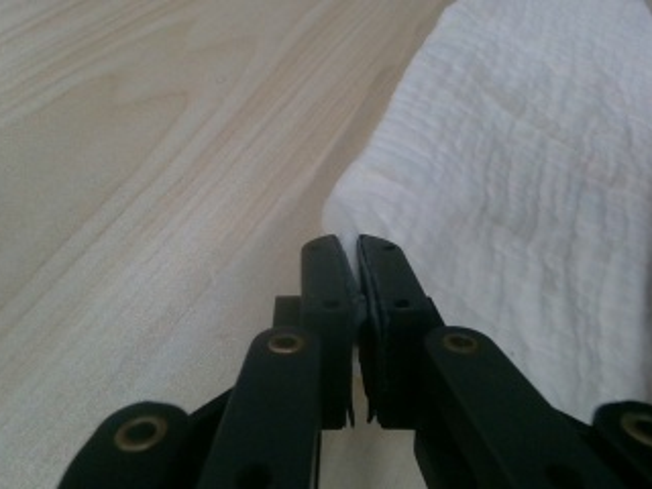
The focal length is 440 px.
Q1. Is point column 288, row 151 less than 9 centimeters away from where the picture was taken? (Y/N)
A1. N

